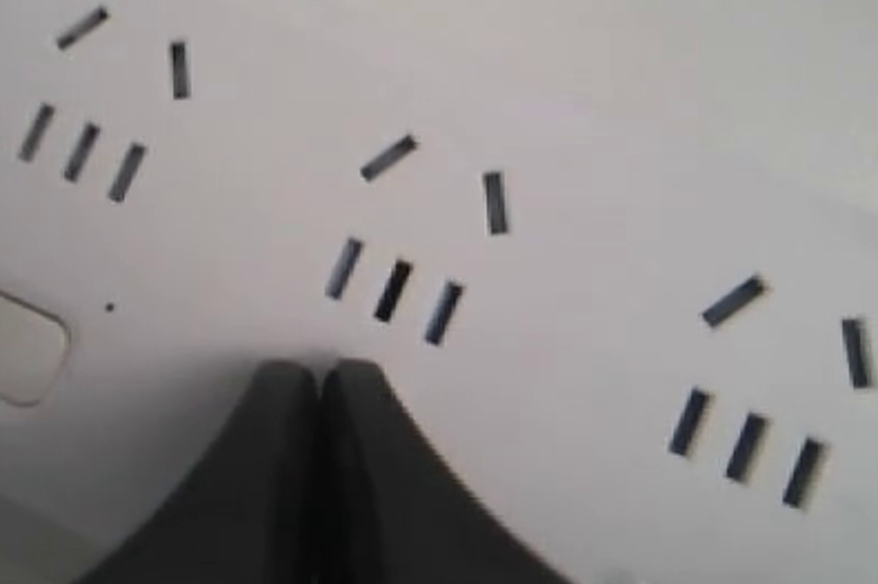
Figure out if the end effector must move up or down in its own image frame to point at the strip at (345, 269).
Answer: Up.
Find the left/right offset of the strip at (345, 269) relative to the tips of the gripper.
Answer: Right: 0.003 meters.
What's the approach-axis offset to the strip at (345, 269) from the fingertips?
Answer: 0.014 meters.
